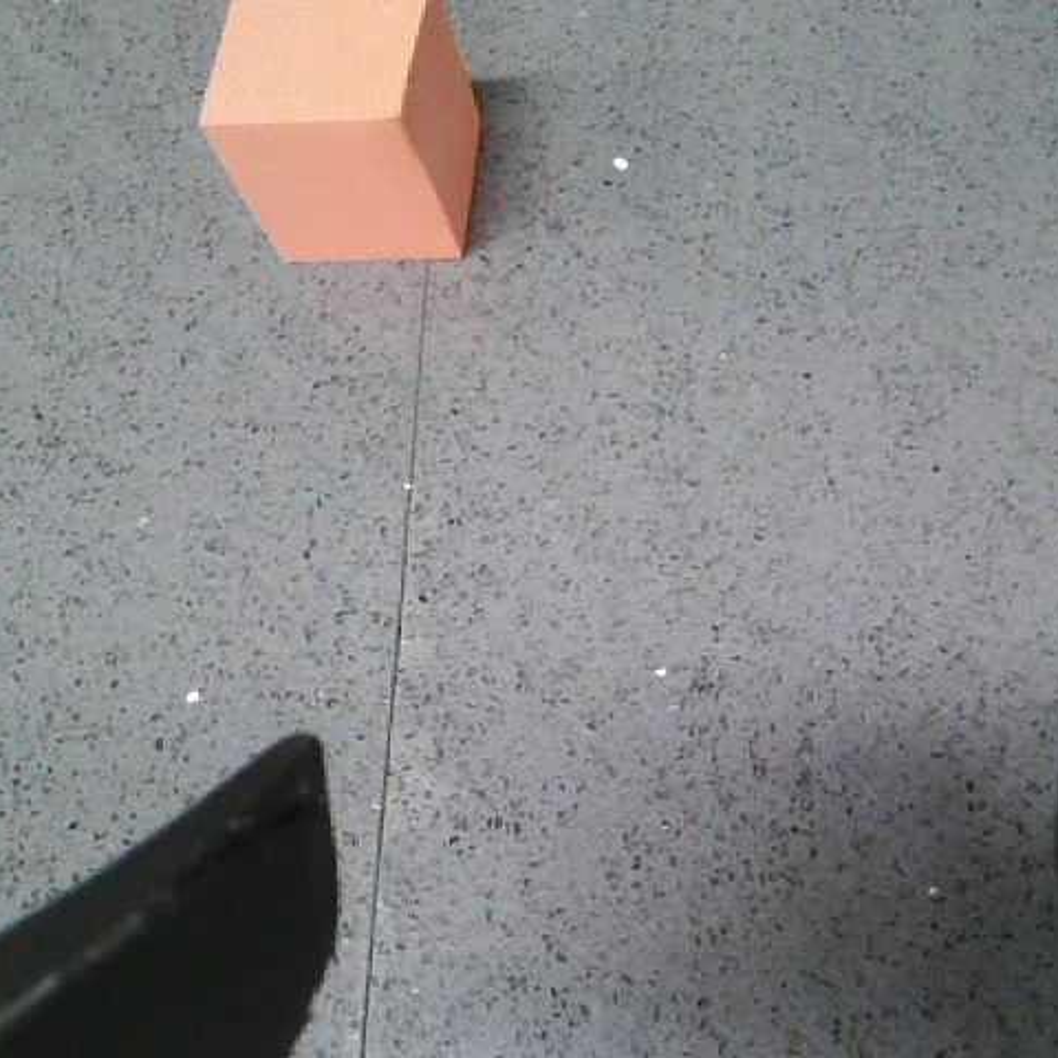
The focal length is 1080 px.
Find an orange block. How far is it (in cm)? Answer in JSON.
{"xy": [342, 128], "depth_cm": 30.6}
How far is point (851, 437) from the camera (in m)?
0.32
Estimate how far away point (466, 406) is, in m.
0.33
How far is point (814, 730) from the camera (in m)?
0.28
